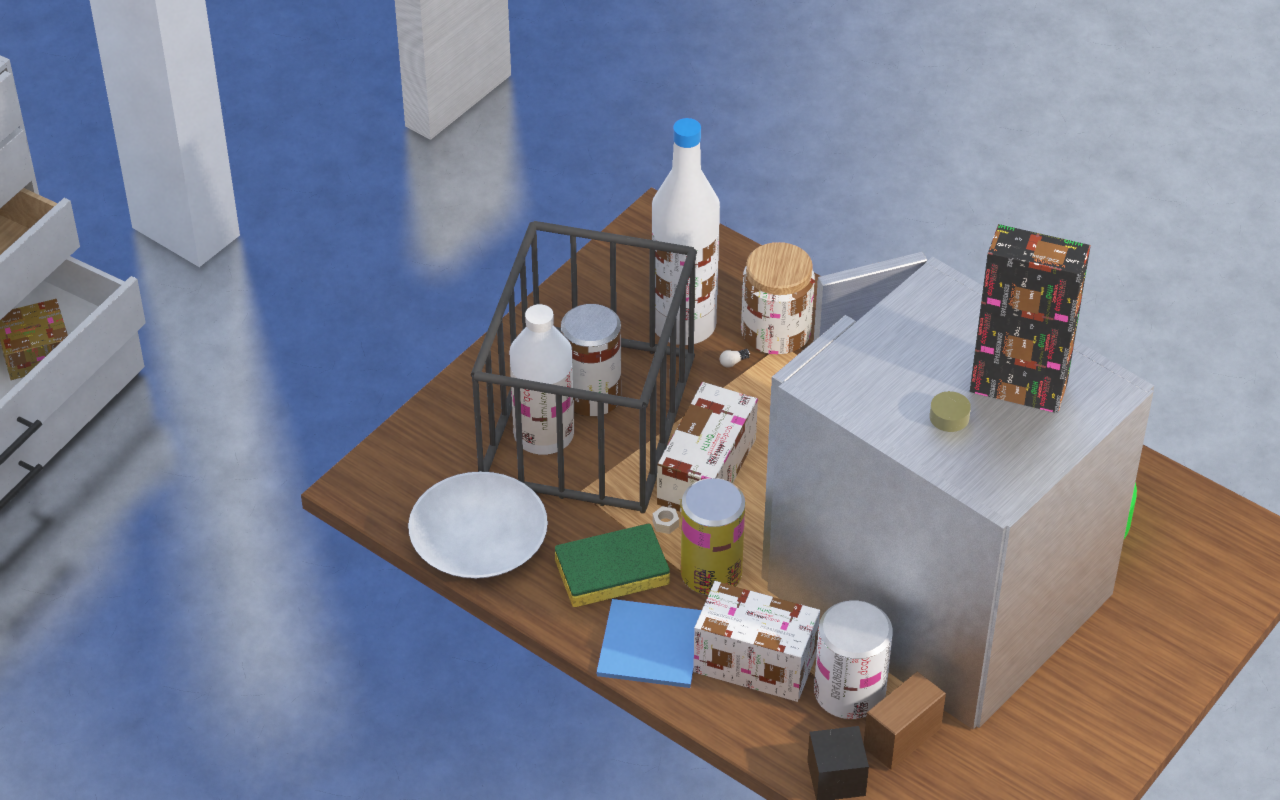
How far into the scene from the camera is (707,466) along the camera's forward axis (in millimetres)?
2921

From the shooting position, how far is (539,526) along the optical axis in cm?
292.8

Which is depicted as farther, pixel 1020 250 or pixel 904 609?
pixel 904 609

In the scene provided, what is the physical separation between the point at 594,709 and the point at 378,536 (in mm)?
866

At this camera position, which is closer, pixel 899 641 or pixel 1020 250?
pixel 1020 250

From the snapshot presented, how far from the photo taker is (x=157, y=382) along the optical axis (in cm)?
416.0

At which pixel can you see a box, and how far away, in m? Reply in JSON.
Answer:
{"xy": [1028, 317], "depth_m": 2.558}

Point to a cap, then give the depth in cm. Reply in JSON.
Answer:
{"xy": [950, 411], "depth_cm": 261.5}

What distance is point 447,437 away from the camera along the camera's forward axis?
9.992ft

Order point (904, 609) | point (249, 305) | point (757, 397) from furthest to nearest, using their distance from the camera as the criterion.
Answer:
point (249, 305), point (757, 397), point (904, 609)

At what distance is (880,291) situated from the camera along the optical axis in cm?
279.3

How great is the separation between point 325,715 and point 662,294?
3.139ft

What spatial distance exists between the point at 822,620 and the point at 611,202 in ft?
5.943

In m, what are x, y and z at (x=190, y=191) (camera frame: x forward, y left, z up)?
(4.216, 0.700, 0.324)

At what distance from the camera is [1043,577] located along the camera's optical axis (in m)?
2.684

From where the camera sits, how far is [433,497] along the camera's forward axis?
2955 mm

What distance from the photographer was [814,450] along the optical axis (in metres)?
2.679

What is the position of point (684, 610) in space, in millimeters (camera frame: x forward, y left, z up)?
(2867, -47, -223)

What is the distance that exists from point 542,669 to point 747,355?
0.833 metres
